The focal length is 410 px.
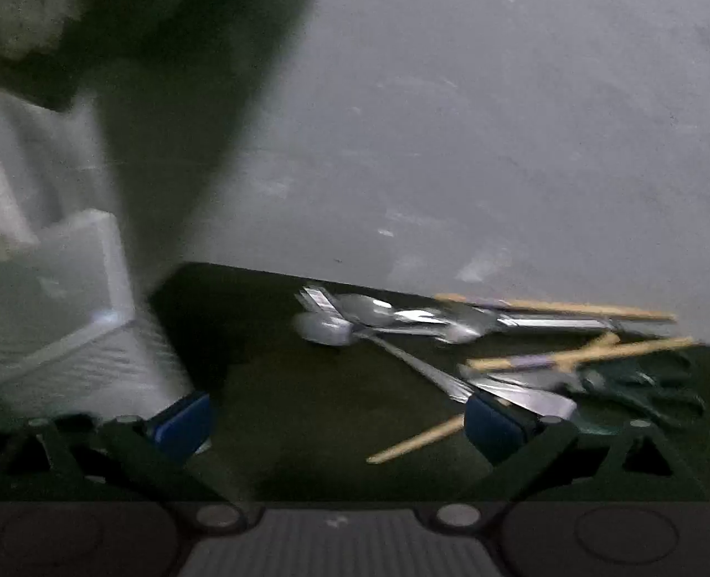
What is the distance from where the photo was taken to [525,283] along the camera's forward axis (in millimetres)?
330

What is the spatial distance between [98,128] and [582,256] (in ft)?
1.67

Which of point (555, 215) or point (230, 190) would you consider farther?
point (230, 190)

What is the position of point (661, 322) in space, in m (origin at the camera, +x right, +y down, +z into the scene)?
(0.276, 0.028, 0.294)

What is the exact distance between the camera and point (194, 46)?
28.4 centimetres

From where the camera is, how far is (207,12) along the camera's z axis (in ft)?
0.85

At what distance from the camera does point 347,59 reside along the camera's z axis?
26.0 centimetres

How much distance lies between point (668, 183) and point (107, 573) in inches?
13.36

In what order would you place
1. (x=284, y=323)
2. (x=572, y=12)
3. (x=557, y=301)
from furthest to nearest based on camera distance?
(x=284, y=323) → (x=557, y=301) → (x=572, y=12)

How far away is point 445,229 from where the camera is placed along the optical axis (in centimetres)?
32.7

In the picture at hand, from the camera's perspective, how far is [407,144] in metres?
0.29

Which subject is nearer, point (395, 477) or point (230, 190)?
point (395, 477)

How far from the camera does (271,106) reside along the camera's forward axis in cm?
30.5

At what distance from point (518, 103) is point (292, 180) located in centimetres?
19.9

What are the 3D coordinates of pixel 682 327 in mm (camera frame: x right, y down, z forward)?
(300, 32, 286)

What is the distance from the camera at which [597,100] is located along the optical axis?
0.21 m

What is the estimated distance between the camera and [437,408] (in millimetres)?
308

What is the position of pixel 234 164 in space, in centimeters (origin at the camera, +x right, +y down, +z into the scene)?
(-11.1, -11.6, 35.7)

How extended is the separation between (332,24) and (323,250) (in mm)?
207

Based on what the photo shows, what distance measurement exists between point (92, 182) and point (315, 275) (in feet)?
1.09

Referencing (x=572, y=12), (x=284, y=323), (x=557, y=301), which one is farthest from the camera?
(x=284, y=323)

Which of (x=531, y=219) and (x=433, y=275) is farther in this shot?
(x=433, y=275)

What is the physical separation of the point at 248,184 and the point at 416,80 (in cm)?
18.6
